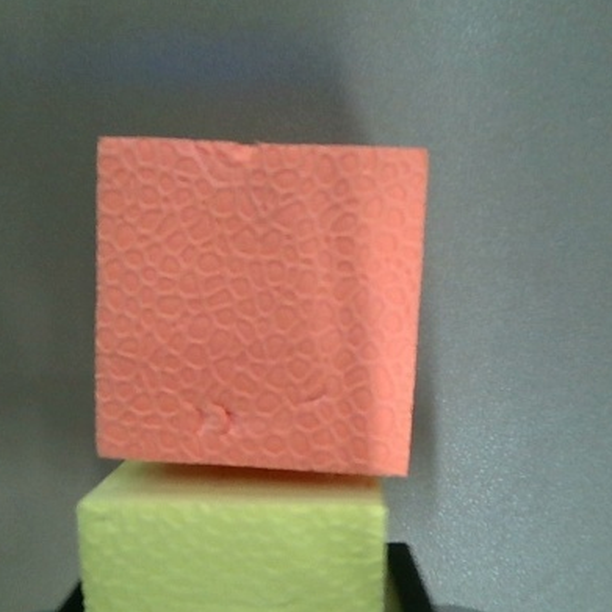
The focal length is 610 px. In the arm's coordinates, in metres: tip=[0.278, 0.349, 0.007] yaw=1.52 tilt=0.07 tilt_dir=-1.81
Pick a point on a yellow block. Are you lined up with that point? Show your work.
Yellow block: pixel (230, 603)
Going straight down, the gripper lands at: (256, 565)
Gap right in the picture ≈ 0.002 m
Gap up in the picture ≈ 0.017 m, ignoring height (the point only appears below the landing spot because of the viewpoint)
Picture right, in the arm's axes = (cos(yaw), sin(yaw)) = (cos(1.52), sin(1.52)) = (0.051, 0.999)
Picture up, in the arm's axes = (-sin(yaw), cos(yaw)) = (-0.999, 0.051)
Move = gap right × picture right + gap up × picture up = 0.002 × (0.051, 0.999) + 0.017 × (-0.999, 0.051) = (-0.017, 0.003) m
New position = tip + move = (0.278, 0.349) + (-0.017, 0.003) = (0.261, 0.352) m
Length of the move = √((-0.017)² + 0.003²) = 0.017 m
Lined up (within 0.02 m)? 0.017 < 0.02, so yes
